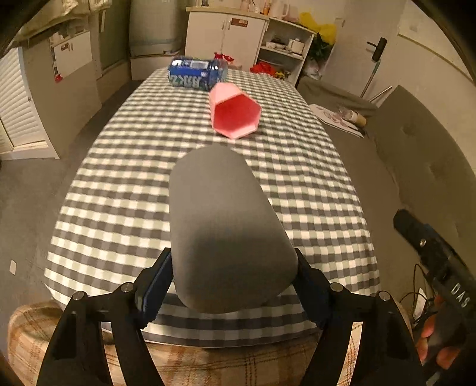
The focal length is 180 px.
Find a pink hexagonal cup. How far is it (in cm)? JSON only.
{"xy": [235, 111], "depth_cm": 21.3}
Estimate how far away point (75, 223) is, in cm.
14.2
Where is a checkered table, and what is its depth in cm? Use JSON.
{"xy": [119, 193], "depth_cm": 17.1}
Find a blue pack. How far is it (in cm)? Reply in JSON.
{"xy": [198, 74], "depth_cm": 27.8}
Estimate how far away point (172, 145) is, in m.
0.219
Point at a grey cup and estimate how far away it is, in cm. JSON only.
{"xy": [223, 223], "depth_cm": 8.4}
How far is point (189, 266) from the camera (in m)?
0.079
